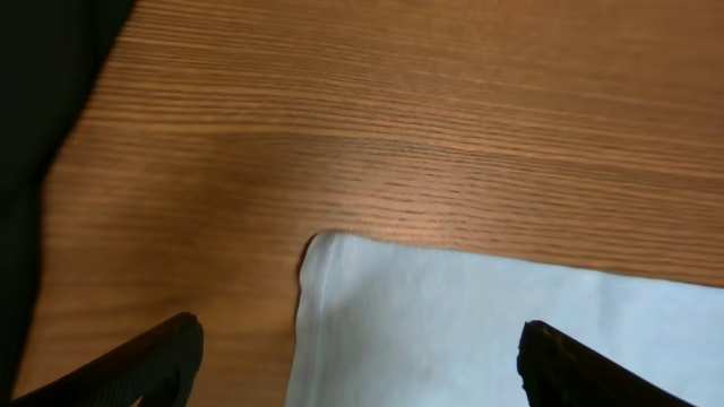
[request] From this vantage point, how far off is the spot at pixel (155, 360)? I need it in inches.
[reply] 2.9 inches.
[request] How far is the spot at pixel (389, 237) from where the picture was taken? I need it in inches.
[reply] 7.8 inches.
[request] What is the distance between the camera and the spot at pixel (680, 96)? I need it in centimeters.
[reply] 23.5 centimeters.
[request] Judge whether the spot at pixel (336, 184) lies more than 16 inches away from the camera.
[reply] No.
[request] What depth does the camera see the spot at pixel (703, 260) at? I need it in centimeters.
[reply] 22.3 centimeters.
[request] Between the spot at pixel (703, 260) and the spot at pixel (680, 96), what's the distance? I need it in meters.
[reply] 0.105 meters.
